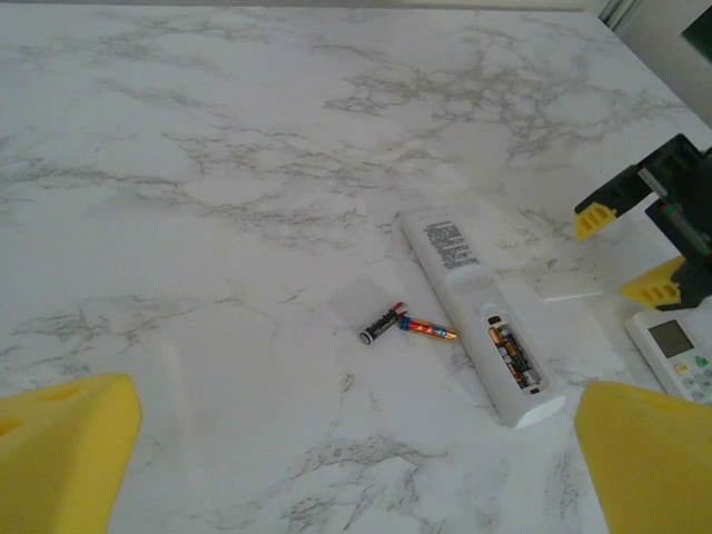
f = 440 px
### What's the depth to point [326, 86] in m? No need to be exact.
0.45 m

### What's the depth to the long white plastic remote control at [451, 261] in m? No need to be exact.
0.34 m

### What's the depth to point [17, 231] in m? No need to be exact.
0.29 m

### What's the depth to point [330, 109] in m? No need to be exact.
0.43 m

### What's the depth to point [167, 455] in m? No need to be exact.
0.24 m

### What's the depth to point [640, 146] in m? No need to be exact.
0.54 m

### How far off is point [17, 231] from the long white plastic remote control at [451, 261] in m? No need to be exact.
0.31 m

